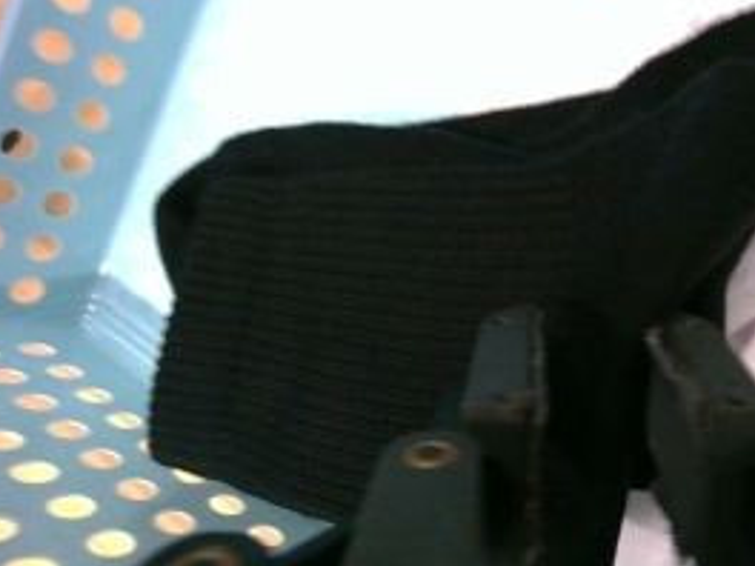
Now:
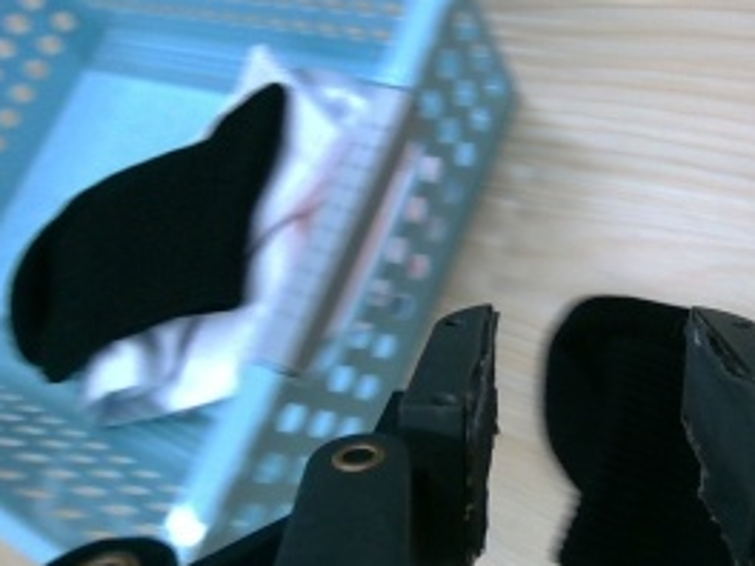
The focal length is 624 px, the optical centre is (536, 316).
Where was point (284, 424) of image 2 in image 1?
out of view
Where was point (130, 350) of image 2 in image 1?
hidden
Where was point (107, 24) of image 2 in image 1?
out of view
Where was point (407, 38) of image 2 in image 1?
out of view
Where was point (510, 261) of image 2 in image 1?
out of view
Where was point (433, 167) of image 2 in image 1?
out of view
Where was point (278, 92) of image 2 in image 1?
out of view
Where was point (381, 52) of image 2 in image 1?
out of view
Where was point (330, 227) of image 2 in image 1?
out of view
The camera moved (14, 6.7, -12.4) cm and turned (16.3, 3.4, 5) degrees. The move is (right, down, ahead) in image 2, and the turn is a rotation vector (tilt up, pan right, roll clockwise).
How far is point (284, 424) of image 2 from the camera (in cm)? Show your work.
Match in image 1: out of view, so can't triangulate
Depth ≈ 17.5 cm
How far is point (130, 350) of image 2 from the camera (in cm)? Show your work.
Match in image 1: hidden, so can't triangulate
Depth ≈ 24.2 cm
